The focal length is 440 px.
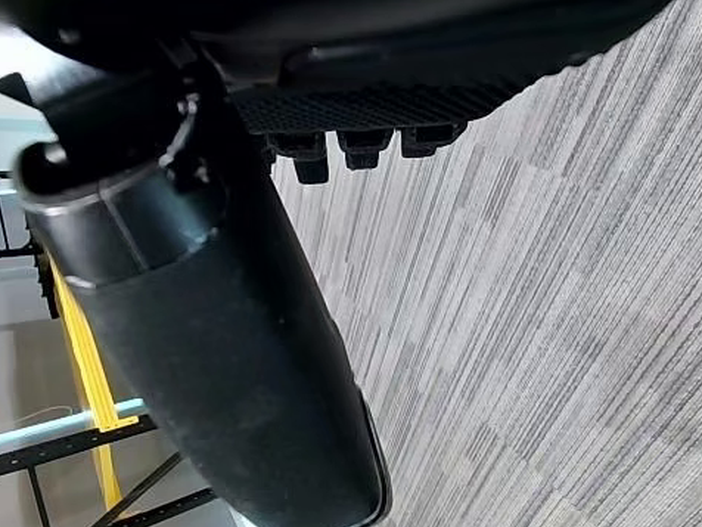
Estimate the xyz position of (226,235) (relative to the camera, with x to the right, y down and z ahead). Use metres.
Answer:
(-0.020, -0.005, 0.071)

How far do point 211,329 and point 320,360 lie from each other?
0.077 feet

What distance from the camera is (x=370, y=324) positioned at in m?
1.108

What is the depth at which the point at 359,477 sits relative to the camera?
9.0cm

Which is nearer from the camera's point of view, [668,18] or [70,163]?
[70,163]

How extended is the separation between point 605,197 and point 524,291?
0.188 metres

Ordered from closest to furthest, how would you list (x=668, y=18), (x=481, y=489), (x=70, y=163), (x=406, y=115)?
1. (x=70, y=163)
2. (x=406, y=115)
3. (x=668, y=18)
4. (x=481, y=489)

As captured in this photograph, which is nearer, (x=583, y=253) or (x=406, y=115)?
(x=406, y=115)

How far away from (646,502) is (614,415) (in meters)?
0.121

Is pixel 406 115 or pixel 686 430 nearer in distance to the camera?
pixel 406 115

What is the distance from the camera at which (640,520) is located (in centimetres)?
64.1

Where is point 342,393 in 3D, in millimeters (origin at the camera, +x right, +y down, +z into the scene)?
(-2, 27, 91)

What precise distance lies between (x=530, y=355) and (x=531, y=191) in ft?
0.878

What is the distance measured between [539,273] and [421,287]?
0.874 feet

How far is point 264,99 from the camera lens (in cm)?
7.6

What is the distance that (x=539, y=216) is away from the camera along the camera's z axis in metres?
0.727

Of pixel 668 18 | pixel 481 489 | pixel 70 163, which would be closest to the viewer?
pixel 70 163

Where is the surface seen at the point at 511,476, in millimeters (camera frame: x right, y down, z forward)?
(289, 384, 812)

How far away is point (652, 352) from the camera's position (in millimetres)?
616

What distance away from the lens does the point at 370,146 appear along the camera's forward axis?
0.461ft

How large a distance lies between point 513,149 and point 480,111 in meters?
0.726

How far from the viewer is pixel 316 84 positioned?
0.221 feet

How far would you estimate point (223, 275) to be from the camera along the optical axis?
7.1 centimetres
